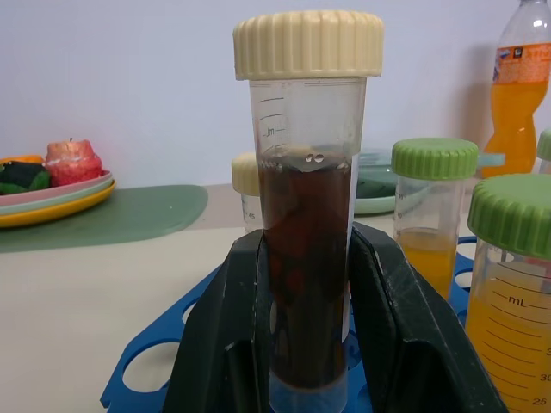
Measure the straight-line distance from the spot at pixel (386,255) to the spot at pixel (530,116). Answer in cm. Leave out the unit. 53.8
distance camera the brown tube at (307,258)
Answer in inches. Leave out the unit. 3.3
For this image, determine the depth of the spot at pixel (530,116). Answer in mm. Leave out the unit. 475
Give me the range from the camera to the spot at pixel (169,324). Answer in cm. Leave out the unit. 14.7
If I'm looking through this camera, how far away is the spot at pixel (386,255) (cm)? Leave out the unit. 7.5
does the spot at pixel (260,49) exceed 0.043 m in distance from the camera yes
